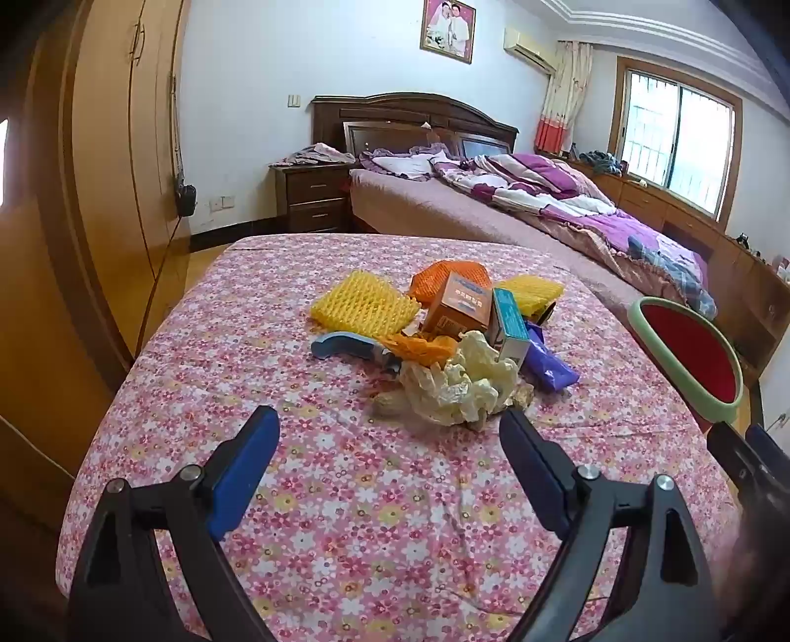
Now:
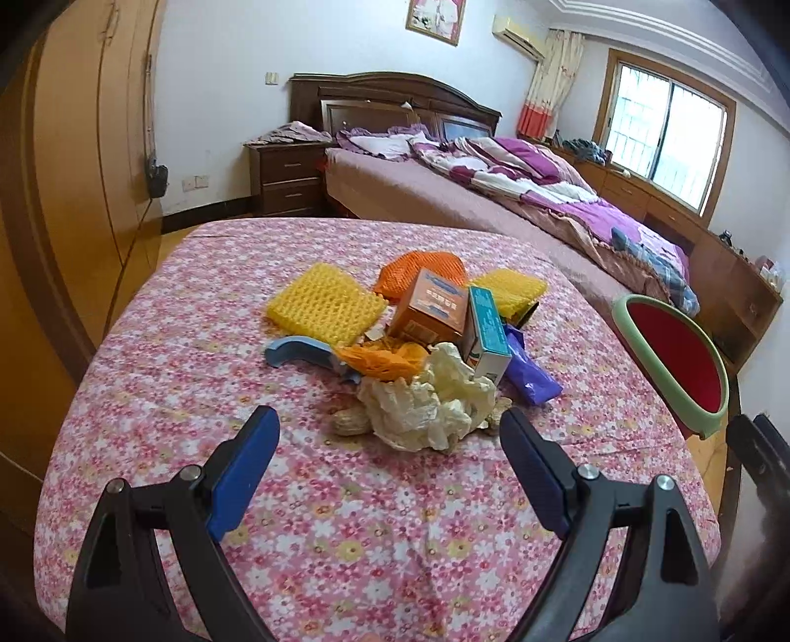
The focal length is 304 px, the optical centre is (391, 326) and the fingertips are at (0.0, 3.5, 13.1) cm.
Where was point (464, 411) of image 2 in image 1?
[491, 387]
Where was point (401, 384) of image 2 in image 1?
[436, 368]
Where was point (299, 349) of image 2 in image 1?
[344, 343]
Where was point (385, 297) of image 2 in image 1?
[418, 300]
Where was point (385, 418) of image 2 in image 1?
[423, 397]
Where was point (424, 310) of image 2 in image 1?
[454, 307]
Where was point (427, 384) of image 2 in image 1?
[459, 366]
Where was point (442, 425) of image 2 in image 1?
[473, 399]
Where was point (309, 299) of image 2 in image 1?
[350, 302]
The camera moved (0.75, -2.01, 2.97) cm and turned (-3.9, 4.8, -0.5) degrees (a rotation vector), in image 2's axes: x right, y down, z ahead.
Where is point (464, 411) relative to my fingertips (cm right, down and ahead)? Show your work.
In image 1: (491, 387)
Lens distortion: small
With the camera's turn undone = (491, 387) rotated by (3.9, -4.8, 0.5) degrees = (462, 365)
Parallax in y = 365 - 411 = -46 px
Pixels from centre = 365 - 326 = 39 px
Depth = (focal length * move down - pixels from centre * move ahead) / parallax = (304 * (-2.01) - 39 * 2.97) / (-46) = (-611.04 - 115.83) / (-46) = -726.87 / (-46) = 15.8 cm
Right of the camera ≈ 4.0 cm
Down from the camera ≈ 4.6 cm
Offset = (right, down, depth) - fingertips = (4.0, 4.6, 15.8) - (0.0, 3.5, 13.1) = (4.0, 1.1, 2.7) cm
Is that point where the fingertips would close? no
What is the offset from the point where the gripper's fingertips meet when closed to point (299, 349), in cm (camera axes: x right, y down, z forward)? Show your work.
In image 1: (344, 343)
Lens distortion: small
With the camera's turn undone = (344, 343) rotated by (3.9, -4.8, 0.5) degrees = (318, 322)
Parallax in y = 322 - 349 = -27 px
Pixels from centre = 322 - 326 = -4 px
Depth = (focal length * move down - pixels from centre * move ahead) / parallax = (304 * (-2.01) - (-4) * 2.97) / (-27) = (-611.04 - (-11.88)) / (-27) = -599.16 / (-27) = 22.2 cm
Right of the camera ≈ -6.9 cm
Down from the camera ≈ 1.7 cm
Offset = (right, down, depth) - fingertips = (-6.9, 1.7, 22.2) - (0.0, 3.5, 13.1) = (-6.9, -1.8, 9.1) cm
Is that point where the fingertips would close? no
